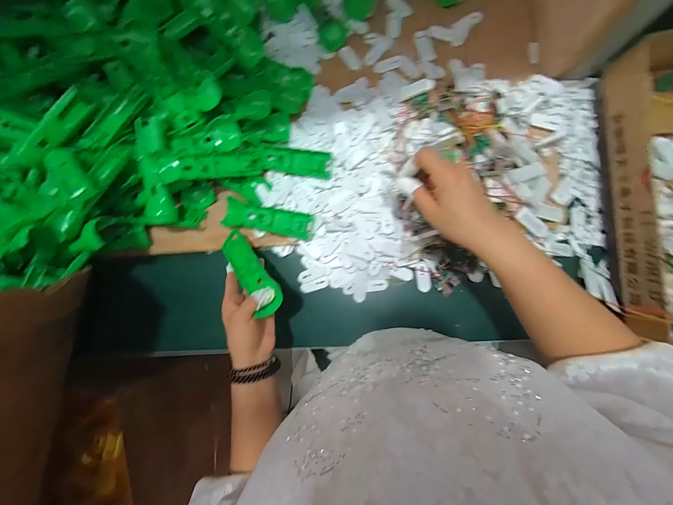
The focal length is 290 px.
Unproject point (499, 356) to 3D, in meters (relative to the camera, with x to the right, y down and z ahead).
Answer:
(0.162, 0.103, 0.287)

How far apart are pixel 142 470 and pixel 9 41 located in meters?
0.735

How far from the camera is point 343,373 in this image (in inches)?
12.70

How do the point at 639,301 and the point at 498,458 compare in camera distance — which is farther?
the point at 639,301

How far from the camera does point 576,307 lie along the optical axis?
30.0 centimetres

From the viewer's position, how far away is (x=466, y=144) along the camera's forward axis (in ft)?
1.452

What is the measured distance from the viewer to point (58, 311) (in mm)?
345

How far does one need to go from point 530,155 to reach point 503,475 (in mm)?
417

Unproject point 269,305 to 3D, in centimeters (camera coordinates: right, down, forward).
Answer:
(-9.0, 7.1, 38.7)

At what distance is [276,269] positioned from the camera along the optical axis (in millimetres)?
512

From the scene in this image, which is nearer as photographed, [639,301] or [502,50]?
[639,301]

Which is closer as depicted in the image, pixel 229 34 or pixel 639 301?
pixel 639 301

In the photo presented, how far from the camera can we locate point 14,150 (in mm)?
477

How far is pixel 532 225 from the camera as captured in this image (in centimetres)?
42.5

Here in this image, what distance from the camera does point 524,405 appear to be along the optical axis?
0.234 meters

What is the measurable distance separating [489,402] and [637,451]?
0.284 feet

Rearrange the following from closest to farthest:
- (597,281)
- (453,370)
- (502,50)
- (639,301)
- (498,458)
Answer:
(498,458) < (453,370) < (639,301) < (597,281) < (502,50)

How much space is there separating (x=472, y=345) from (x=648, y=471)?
0.489ft

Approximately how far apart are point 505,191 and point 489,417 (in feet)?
1.065

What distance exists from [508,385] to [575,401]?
0.149 feet

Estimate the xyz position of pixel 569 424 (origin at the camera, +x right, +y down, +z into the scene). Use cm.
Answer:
(16.9, 12.4, 20.9)

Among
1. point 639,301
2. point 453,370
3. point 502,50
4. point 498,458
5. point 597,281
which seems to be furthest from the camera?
point 502,50

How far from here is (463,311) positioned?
47.4 cm
